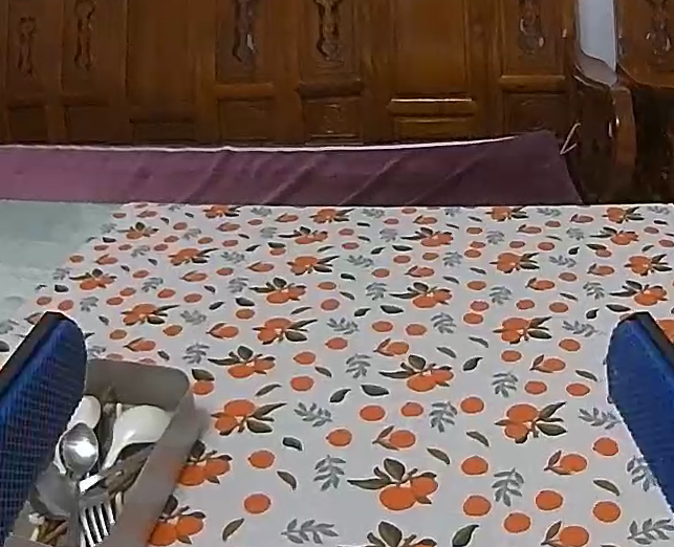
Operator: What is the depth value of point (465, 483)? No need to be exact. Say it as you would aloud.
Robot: Four hundred eighty-four millimetres.
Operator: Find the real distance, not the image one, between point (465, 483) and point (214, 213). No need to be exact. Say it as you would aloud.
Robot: Six hundred eight millimetres.
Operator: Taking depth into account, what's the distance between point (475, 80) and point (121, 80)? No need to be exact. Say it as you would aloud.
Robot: Nine hundred forty-five millimetres.
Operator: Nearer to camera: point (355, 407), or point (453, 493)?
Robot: Point (453, 493).
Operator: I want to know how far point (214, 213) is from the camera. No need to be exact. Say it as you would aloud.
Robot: Nine hundred fifty-eight millimetres.
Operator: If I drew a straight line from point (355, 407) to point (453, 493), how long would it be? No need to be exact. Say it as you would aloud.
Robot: One hundred thirty-one millimetres.
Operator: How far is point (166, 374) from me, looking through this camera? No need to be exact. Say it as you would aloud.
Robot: Five hundred fifty-four millimetres.
